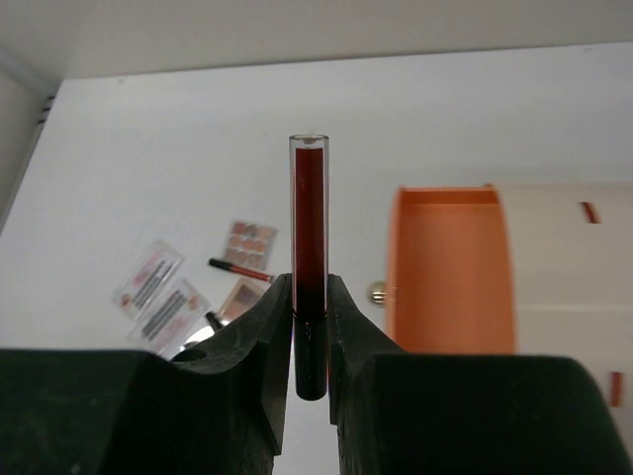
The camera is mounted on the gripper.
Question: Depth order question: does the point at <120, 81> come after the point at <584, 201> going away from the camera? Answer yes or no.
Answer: Yes

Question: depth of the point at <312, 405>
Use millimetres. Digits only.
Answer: 495

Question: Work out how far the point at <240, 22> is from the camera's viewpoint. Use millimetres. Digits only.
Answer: 630

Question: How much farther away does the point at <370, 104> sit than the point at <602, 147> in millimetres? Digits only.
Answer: 107

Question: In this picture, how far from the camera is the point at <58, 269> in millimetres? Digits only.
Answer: 652

